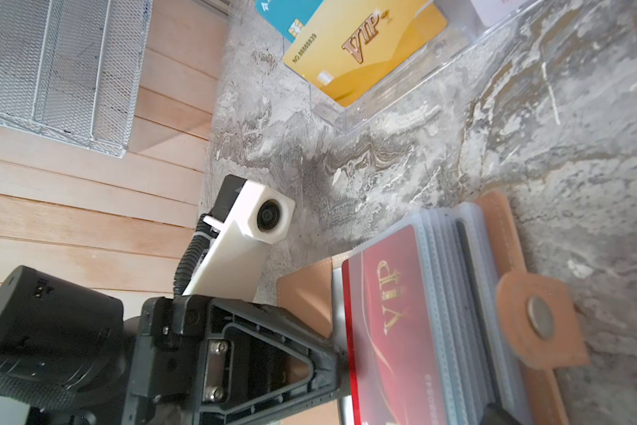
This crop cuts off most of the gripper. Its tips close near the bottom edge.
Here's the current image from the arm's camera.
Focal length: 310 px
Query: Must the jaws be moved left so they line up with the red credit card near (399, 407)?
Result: No
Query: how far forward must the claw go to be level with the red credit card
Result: 19 mm
